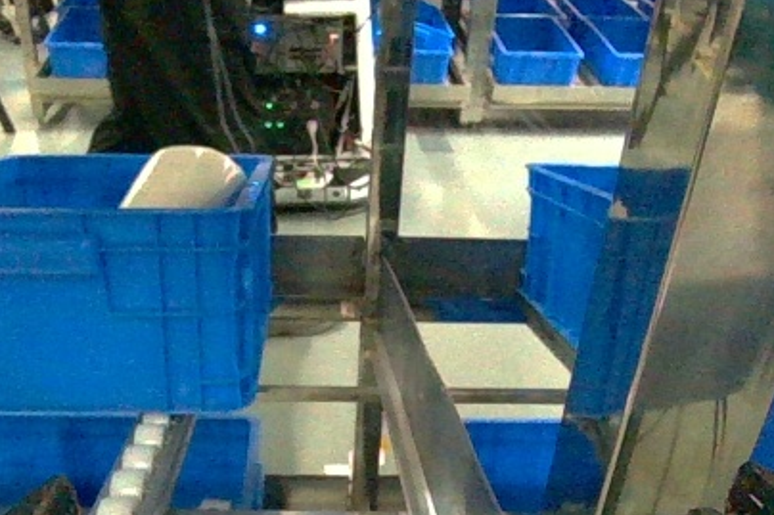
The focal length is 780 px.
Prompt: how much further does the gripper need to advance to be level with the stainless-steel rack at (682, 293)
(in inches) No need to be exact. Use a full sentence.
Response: The forward offset of the stainless-steel rack at (682, 293) from the gripper's fingertips along the gripper's axis is 3in.

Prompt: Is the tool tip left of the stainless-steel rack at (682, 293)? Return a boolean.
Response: true

